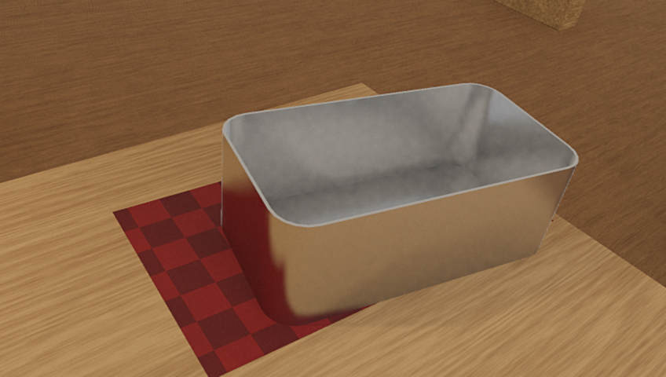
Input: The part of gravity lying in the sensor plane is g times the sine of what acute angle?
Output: Approx. 53 deg
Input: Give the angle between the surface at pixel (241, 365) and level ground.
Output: Approx. 4 deg
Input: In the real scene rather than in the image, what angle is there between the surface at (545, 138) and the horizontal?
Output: Approx. 90 deg
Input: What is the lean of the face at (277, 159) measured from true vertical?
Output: Approx. 0 deg
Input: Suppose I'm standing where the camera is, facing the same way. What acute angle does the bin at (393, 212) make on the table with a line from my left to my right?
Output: Approx. 26 deg
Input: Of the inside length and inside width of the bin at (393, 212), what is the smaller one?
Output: Approx. 0.163 metres
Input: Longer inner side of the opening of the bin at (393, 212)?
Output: Approx. 0.312 metres
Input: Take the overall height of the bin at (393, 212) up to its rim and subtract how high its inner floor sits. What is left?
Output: Approx. 0.111 metres
